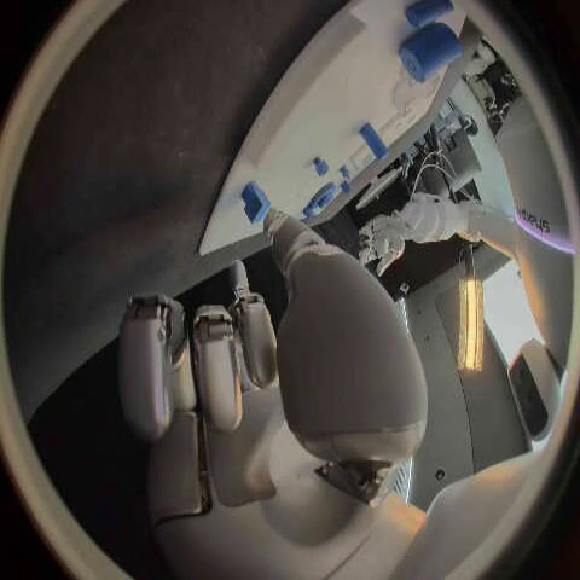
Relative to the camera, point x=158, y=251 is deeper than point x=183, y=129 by 0.06 metres.
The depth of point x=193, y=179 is 0.10 metres.
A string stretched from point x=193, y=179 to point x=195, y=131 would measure 0.03 metres.
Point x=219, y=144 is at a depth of 0.09 metres.
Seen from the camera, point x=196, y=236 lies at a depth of 0.15 metres.
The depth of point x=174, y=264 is 0.16 metres.
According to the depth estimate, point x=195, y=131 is 0.07 metres from the camera.
